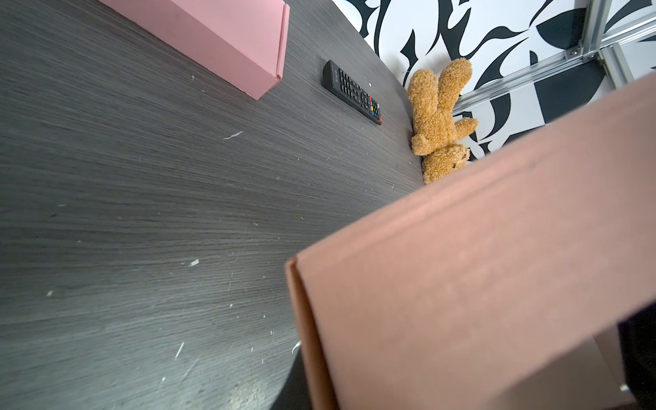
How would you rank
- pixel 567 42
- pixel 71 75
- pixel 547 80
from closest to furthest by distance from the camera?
1. pixel 71 75
2. pixel 567 42
3. pixel 547 80

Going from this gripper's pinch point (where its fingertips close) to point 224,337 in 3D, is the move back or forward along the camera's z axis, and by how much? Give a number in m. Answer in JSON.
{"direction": "forward", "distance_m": 0.097}

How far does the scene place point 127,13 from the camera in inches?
6.91

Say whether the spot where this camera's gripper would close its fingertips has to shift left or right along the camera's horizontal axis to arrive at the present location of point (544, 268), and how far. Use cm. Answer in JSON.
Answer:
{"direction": "right", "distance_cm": 4.5}

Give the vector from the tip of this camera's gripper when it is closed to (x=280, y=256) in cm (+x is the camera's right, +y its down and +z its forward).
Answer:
(-5.9, 1.0, 15.2)

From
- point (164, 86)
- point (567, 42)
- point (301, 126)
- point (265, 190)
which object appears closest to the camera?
point (164, 86)

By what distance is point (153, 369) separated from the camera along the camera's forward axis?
0.155 metres

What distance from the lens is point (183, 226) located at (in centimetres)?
18.4

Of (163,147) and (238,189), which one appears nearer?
(163,147)

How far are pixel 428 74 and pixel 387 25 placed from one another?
145 millimetres

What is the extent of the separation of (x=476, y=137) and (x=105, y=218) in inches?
35.12

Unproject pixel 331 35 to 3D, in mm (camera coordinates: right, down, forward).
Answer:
(-8, -269, 412)

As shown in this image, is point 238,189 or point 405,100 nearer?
point 238,189

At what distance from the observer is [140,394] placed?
0.148 m

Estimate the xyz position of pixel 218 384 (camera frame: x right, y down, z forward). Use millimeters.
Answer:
(-94, 140, 182)

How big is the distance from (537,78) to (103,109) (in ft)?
3.131

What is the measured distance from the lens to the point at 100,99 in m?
0.160

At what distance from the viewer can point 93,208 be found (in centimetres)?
14.8

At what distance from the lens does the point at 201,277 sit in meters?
0.187

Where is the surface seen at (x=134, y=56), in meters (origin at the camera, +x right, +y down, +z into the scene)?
(-0.158, -0.101, 0.179)

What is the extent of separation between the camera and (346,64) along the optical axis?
0.433 meters

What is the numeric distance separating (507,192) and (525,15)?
738 millimetres

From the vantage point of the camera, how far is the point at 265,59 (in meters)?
0.228

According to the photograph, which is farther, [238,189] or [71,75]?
[238,189]

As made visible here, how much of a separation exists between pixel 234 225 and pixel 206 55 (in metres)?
0.148

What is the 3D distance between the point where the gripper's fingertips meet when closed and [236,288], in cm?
14.5

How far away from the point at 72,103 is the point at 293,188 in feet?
0.600
